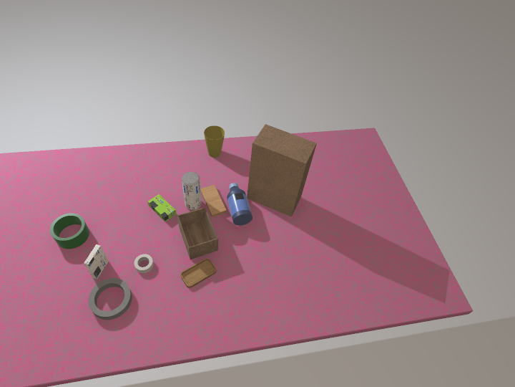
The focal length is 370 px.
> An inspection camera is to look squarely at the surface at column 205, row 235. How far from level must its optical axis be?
Roughly 89°.
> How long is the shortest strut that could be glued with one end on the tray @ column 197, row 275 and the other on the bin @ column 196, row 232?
Roughly 17 millimeters.
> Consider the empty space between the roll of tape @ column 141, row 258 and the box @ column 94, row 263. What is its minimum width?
Roughly 77 millimeters.
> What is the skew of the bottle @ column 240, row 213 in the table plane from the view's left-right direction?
Roughly 76°.
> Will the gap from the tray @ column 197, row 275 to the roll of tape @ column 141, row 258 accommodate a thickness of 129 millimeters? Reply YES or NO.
NO.
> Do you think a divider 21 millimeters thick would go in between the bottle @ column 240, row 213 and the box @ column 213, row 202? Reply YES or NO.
NO.
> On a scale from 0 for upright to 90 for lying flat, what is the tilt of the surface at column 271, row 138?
Roughly 90°.
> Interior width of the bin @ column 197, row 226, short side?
Roughly 80 millimeters.
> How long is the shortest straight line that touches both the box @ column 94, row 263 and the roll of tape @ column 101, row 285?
Roughly 25 millimeters.
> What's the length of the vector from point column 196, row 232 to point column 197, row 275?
Roughly 143 millimeters.
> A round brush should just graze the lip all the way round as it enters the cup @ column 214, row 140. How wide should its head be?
Roughly 68 millimeters.
